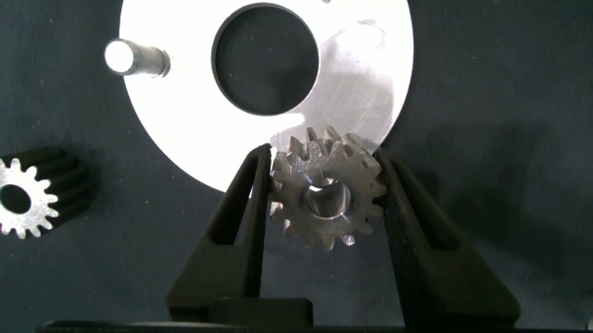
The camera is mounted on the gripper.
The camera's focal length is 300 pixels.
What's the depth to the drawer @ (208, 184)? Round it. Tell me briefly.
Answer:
I can't tell, because I don't see any drawer.
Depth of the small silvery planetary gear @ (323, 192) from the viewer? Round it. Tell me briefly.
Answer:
I'd estimate 12 cm.
